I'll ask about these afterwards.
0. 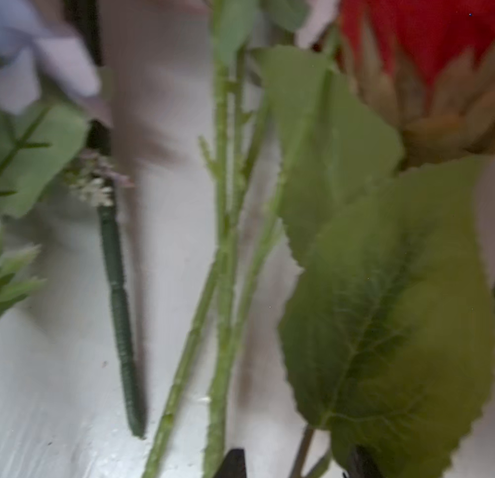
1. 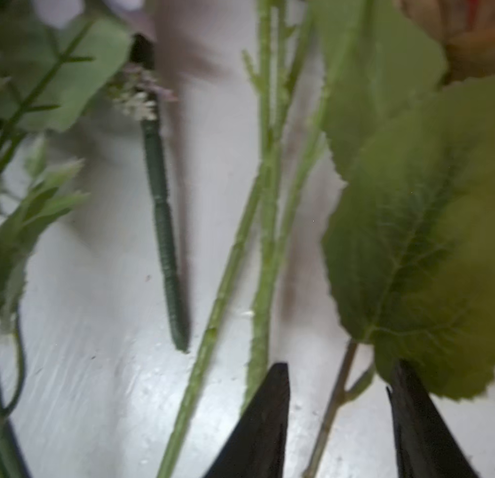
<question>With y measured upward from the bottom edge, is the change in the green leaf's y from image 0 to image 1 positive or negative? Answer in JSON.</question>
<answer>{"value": "positive"}</answer>
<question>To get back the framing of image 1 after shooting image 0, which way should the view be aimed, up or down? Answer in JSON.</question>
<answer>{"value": "down"}</answer>
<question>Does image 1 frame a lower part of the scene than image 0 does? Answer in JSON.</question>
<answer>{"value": "yes"}</answer>
